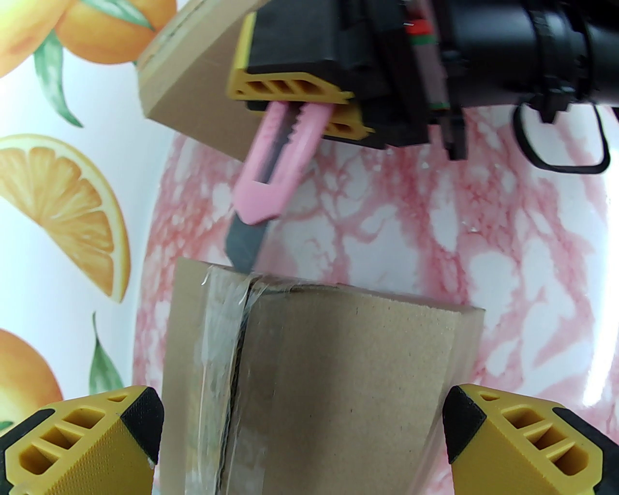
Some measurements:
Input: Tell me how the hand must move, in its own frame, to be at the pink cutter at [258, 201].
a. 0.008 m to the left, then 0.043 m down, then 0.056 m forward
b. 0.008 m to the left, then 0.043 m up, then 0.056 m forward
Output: b
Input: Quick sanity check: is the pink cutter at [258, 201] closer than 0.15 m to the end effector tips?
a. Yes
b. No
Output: a
